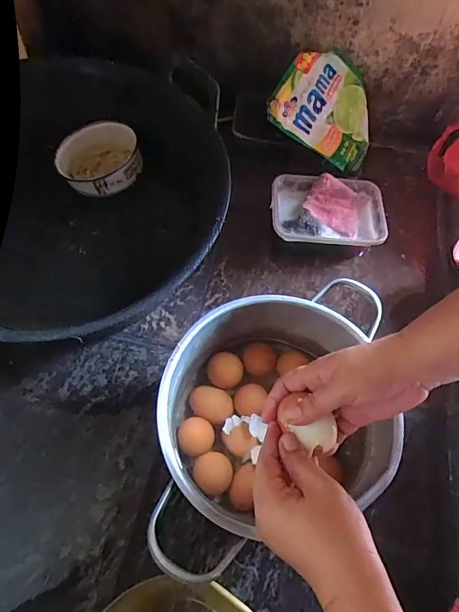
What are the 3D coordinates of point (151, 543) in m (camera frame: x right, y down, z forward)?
(-0.063, 0.191, 0.320)

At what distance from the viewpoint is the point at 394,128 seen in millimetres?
727

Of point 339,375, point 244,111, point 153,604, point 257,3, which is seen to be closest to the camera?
point 339,375

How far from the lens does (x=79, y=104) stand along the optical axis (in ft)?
2.010

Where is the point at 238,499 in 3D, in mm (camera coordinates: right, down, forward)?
(9, 211, 436)

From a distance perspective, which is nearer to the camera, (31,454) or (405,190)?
(31,454)

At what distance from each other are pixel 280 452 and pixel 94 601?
283mm

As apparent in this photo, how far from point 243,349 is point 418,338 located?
24.0cm

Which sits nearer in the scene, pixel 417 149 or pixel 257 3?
pixel 257 3

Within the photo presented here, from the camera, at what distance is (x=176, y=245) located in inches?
25.61

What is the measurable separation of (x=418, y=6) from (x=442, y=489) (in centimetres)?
65.9

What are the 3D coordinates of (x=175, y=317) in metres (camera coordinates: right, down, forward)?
(-0.078, 0.017, 0.575)

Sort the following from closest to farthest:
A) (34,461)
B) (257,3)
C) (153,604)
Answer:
(153,604) < (34,461) < (257,3)

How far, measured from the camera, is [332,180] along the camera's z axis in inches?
24.50

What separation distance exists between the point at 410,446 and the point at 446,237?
1.103 feet

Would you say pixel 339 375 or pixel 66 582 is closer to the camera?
pixel 339 375

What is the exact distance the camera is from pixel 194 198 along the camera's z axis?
0.609 meters

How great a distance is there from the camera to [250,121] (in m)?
0.727

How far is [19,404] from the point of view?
1.665ft

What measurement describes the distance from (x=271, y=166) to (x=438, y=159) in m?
0.296

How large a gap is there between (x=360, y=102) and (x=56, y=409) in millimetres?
667

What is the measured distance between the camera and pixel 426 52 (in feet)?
2.015

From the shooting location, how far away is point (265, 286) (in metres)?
0.606
